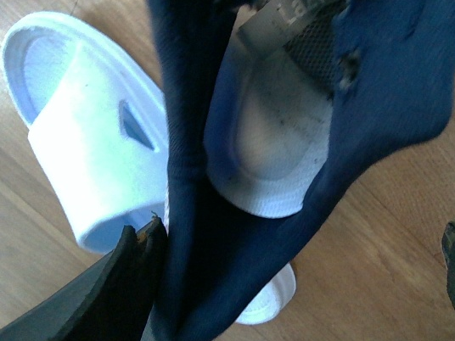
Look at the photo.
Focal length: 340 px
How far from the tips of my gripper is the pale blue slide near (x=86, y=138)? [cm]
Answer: Around 13.9 centimeters
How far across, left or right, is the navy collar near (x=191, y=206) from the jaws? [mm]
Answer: Left 31 millimeters
